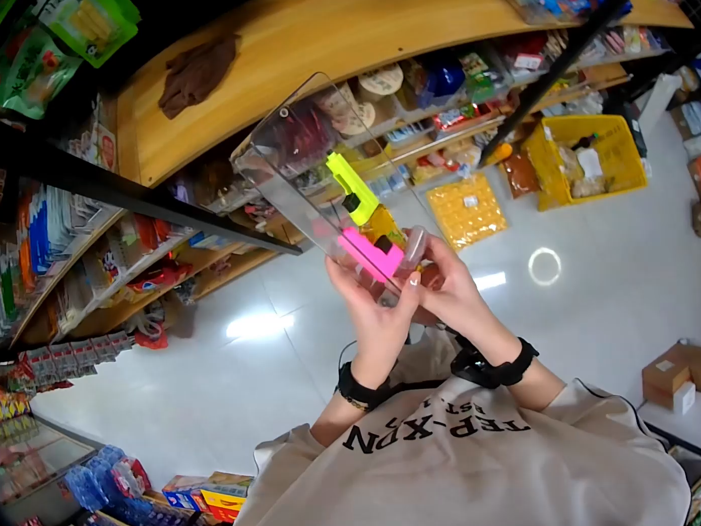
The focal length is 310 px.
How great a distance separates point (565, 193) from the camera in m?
0.980

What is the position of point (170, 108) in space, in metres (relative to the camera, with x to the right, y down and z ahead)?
(-0.295, -0.235, 0.384)

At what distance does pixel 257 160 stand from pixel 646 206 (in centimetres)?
165.5

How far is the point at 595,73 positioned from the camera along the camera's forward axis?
714 millimetres

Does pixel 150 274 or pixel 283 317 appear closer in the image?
pixel 150 274

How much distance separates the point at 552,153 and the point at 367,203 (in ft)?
3.601

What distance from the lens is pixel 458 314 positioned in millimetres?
296

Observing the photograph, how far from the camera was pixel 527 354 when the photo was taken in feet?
0.958

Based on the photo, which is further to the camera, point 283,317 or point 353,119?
point 283,317

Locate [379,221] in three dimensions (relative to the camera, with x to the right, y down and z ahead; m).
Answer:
(0.030, -0.043, 0.319)

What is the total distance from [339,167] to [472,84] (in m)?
0.452

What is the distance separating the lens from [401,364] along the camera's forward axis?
43.8 centimetres

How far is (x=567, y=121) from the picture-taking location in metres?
0.983

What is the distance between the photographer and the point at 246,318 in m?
1.344

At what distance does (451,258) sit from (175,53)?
0.577 metres

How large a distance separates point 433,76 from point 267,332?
1199mm

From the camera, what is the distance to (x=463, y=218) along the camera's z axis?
1.212 metres

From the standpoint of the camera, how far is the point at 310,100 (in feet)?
1.548

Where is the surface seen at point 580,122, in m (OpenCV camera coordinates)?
(1.000, -0.631, 0.991)

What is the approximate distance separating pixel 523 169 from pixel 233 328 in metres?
1.512

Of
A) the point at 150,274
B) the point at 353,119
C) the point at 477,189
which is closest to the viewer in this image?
the point at 353,119

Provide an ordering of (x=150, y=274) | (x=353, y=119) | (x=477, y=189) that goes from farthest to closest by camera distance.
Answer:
(x=477, y=189), (x=150, y=274), (x=353, y=119)
